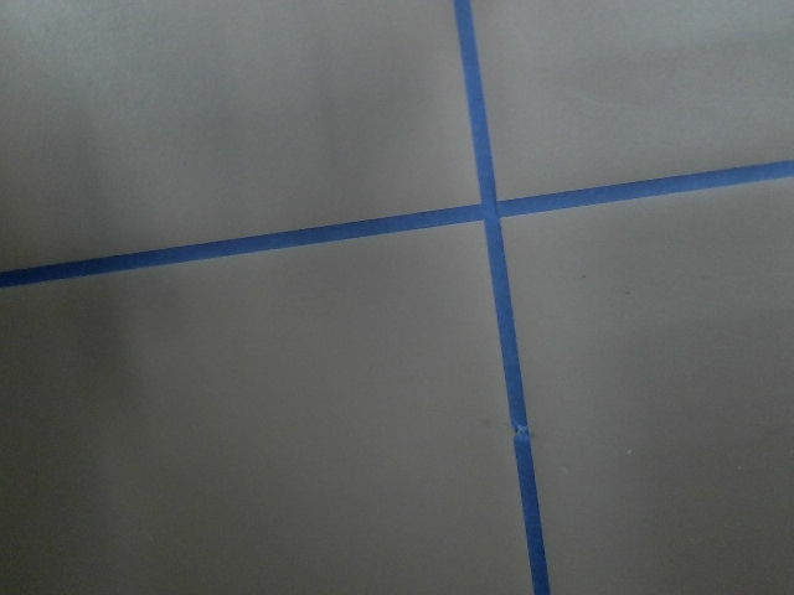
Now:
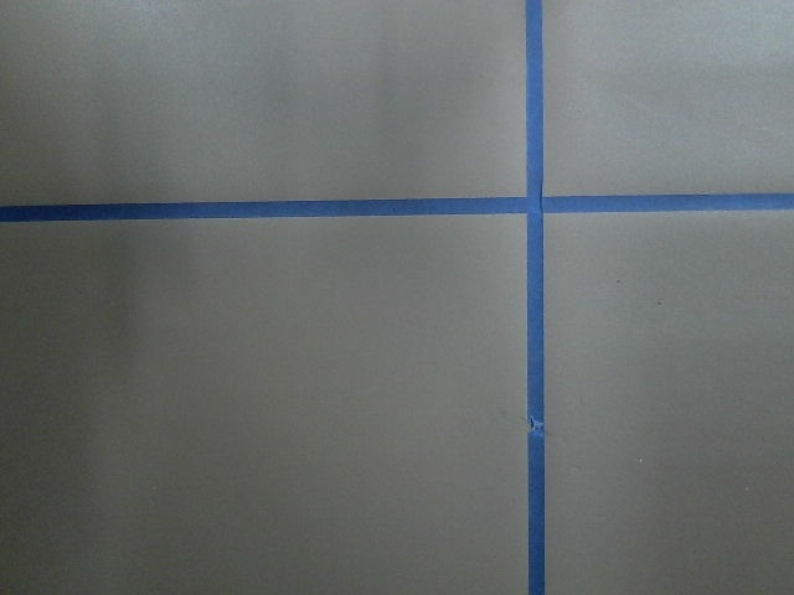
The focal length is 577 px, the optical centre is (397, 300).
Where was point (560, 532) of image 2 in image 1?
[557, 533]
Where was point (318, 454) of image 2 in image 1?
[307, 485]
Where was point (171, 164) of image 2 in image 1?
[125, 215]
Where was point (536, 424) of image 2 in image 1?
[520, 428]
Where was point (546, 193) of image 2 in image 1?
[500, 198]
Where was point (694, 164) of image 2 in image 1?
[644, 149]
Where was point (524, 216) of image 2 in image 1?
[481, 223]
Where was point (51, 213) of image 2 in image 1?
[12, 279]
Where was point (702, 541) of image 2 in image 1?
[700, 524]
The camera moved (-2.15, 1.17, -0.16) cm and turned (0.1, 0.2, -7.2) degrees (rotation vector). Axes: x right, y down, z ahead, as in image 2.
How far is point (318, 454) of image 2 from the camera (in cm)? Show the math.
In image 1: (307, 485)
Lens distortion: small
Corrected for the turn = (307, 485) rotated by (-0.1, -0.2, 7.2) degrees = (282, 473)
Disparity in x = 282 - 318 = -36 px
Pixels from centre = 282 - 397 = -115 px
Depth = (focal length * move right - pixels from centre * move ahead) / disparity = (577 * (-2.15) - (-115) * (-0.16)) / (-36) = (-1240.55 - 18.4) / (-36) = -1258.95 / (-36) = 35.0 cm
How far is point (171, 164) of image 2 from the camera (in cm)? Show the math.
In image 1: (125, 215)
Lens distortion: small
Corrected for the turn = (125, 215) rotated by (-0.1, -0.2, 7.2) degrees = (135, 182)
Disparity in x = 135 - 171 = -36 px
Pixels from centre = 135 - 397 = -262 px
Depth = (focal length * move right - pixels from centre * move ahead) / disparity = (577 * (-2.15) - (-262) * (-0.16)) / (-36) = (-1240.55 - 41.92) / (-36) = -1282.47 / (-36) = 35.6 cm
